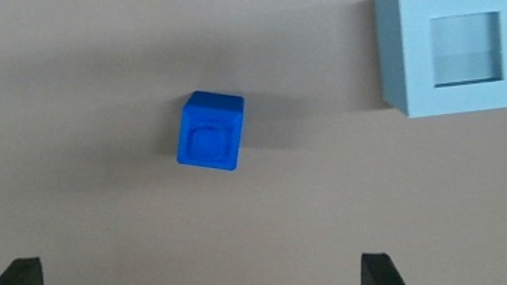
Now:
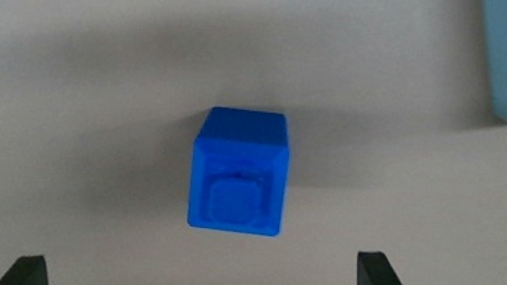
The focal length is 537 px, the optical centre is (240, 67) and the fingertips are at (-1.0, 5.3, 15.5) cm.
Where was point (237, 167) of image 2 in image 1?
[210, 123]
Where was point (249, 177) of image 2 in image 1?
[217, 129]
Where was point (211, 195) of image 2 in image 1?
[193, 140]
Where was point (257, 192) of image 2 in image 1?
[222, 139]
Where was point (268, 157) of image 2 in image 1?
[230, 118]
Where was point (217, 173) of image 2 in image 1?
[197, 127]
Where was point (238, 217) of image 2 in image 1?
[209, 154]
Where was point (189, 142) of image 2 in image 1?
[178, 113]
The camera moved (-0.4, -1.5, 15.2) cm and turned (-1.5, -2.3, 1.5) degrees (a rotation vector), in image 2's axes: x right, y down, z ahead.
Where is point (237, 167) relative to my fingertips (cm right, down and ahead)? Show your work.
In image 1: (210, 123)
Lens distortion: small
With the camera's turn undone = (210, 123) rotated by (1.5, 2.3, -1.5) degrees = (233, 109)
Shift in y = 109 − 167 = -58 px
Pixels from centre = 109 − 67 = 42 px
Depth = (focal length × move down − pixels from centre × move ahead) / shift = (537 × (-1.5) − 42 × 15.2) / (-58) = (-805.5 − 638.4) / (-58) = -1443.9 / (-58) = 24.9 cm
Right of the camera = (x − centre x) × depth / focal length = (237 − 240) × 24.9 / 537 = -0.1 cm
Down from the camera = (y − centre y) × depth / focal length = (167 − 67) × 24.9 / 537 = 4.6 cm
From the fingertips = (right, down, depth) − fingertips = (-0.1, 4.6, 24.9) − (-1.0, 5.3, 15.5) = (0.9, -0.7, 9.4) cm
Between the fingers? no
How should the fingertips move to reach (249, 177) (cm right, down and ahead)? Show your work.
In image 1: (217, 129)
Lens distortion: small
With the camera's turn undone = (217, 129) rotated by (1.5, 2.3, -1.5) degrees = (240, 115)
Shift in y = 115 − 177 = -62 px
Pixels from centre = 115 − 67 = 48 px
Depth = (focal length × move down − pixels from centre × move ahead) / shift = (537 × (-1.5) − 48 × 15.2) / (-62) = (-805.5 − 729.6) / (-62) = -1535.1 / (-62) = 24.8 cm
Right of the camera = (x − centre x) × depth / focal length = (249 − 240) × 24.8 / 537 = 0.4 cm
Down from the camera = (y − centre y) × depth / focal length = (177 − 67) × 24.8 / 537 = 5.1 cm
From the fingertips = (right, down, depth) − fingertips = (0.4, 5.1, 24.8) − (-1.0, 5.3, 15.5) = (1.4, -0.2, 9.3) cm
Between the fingers? no
